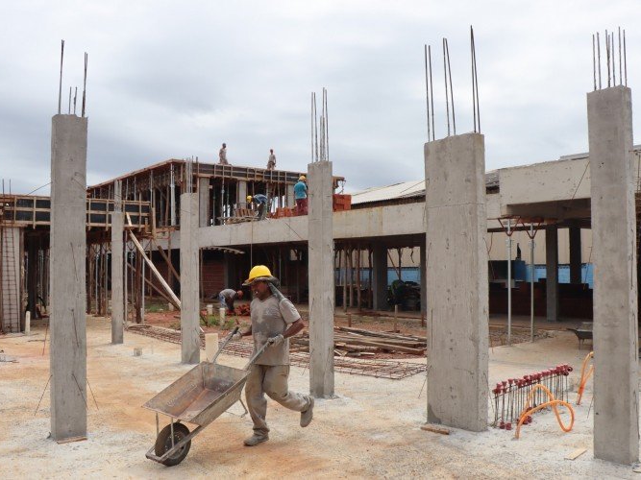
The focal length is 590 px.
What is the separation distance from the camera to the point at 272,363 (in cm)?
657

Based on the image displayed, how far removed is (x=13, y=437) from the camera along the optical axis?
22.7ft

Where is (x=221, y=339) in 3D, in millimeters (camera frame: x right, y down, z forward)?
(-2968, 2984, 17886)

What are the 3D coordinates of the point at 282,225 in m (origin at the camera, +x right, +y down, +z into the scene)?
(-1.65, -0.64, 25.53)

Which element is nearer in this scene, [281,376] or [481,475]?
[481,475]

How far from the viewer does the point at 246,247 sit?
3293 cm

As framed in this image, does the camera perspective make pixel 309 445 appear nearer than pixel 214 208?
Yes

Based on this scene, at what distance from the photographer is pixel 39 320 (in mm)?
24725

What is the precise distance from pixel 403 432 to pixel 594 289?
269cm

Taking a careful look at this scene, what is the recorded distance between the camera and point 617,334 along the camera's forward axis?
5684 mm

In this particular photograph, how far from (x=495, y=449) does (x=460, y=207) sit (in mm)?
2688

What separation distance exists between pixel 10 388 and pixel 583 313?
65.1ft

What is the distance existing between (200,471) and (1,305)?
1704cm

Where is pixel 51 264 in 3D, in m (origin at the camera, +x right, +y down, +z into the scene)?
(-3.03, 0.28, 6.75)

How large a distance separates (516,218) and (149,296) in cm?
2704

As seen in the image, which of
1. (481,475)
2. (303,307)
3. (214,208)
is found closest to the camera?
(481,475)

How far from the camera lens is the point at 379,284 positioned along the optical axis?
28089 millimetres

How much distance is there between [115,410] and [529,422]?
5491 mm

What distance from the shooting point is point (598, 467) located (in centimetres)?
559

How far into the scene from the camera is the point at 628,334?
5605mm

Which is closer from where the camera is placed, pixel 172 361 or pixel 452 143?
pixel 452 143

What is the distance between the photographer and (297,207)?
25.7 meters

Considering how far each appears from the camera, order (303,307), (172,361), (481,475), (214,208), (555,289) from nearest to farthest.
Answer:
1. (481,475)
2. (172,361)
3. (555,289)
4. (303,307)
5. (214,208)
